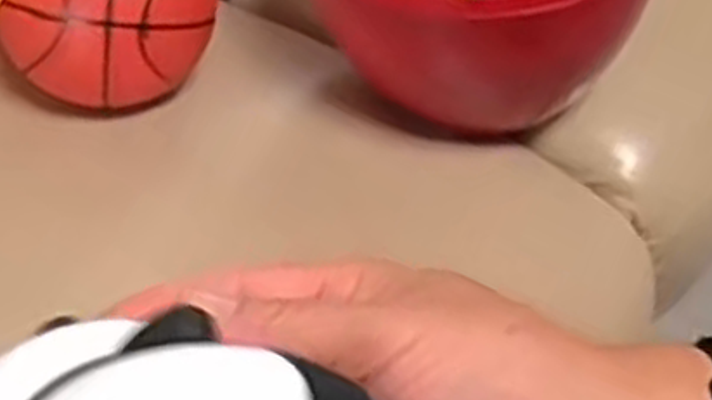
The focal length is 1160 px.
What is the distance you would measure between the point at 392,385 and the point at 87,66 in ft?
1.06

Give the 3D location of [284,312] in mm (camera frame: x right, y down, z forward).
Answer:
(-21, 34, 358)

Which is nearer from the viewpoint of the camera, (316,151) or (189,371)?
(189,371)

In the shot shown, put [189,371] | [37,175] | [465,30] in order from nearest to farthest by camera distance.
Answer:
[189,371] → [465,30] → [37,175]

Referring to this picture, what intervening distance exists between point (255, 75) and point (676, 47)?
3.504 ft

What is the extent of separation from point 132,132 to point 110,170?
0.079ft

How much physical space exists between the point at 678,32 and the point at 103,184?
111.8 centimetres

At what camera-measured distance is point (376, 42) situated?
1.964 feet

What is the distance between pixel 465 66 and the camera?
1.952ft

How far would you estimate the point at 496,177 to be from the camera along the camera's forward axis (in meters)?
0.67

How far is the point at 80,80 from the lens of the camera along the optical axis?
61.1cm

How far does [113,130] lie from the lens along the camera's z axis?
2.089 ft

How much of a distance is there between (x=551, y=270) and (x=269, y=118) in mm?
190

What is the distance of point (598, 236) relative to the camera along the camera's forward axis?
68.2 centimetres

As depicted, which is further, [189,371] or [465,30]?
[465,30]

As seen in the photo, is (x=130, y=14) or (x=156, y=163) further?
(x=156, y=163)

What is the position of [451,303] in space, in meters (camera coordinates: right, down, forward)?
(0.029, 0.031, 0.353)

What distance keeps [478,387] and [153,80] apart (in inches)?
12.89

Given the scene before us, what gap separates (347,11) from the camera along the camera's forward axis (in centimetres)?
59.2

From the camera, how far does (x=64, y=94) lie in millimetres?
622

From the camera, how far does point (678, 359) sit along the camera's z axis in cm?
35.4

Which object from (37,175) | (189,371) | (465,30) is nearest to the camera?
(189,371)

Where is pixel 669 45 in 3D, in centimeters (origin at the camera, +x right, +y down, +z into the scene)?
(44.4, -21.8, 160.3)
